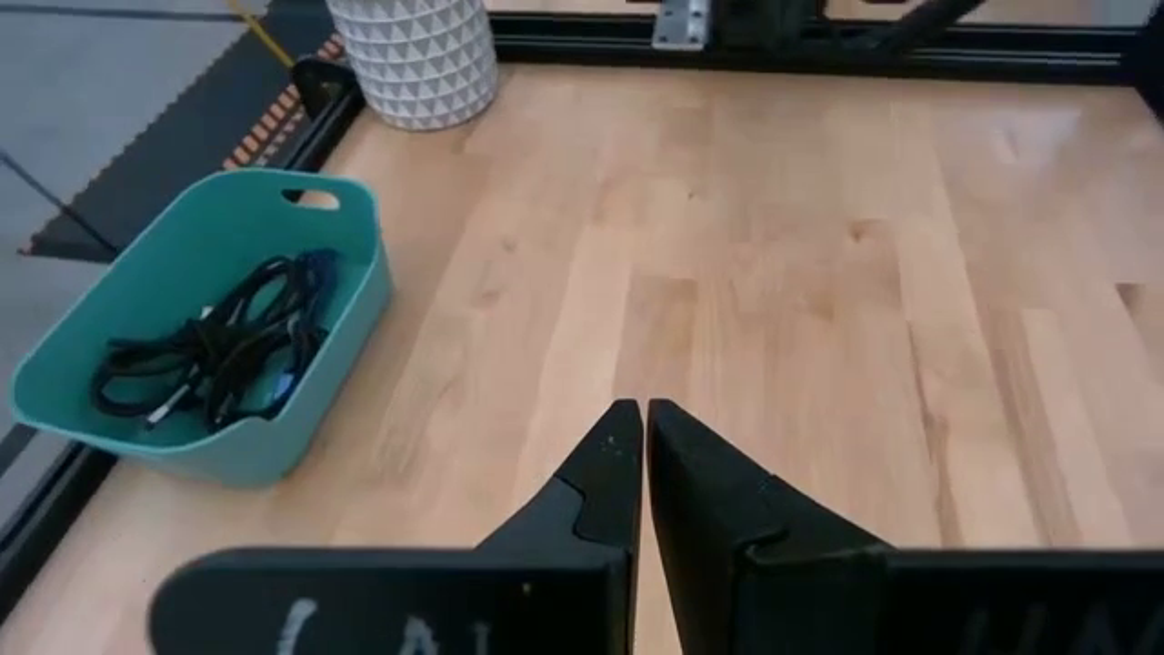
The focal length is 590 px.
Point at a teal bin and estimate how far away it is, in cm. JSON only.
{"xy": [231, 224], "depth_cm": 41.8}
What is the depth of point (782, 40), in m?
0.567
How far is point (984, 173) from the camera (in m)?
0.472
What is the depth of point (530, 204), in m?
0.484
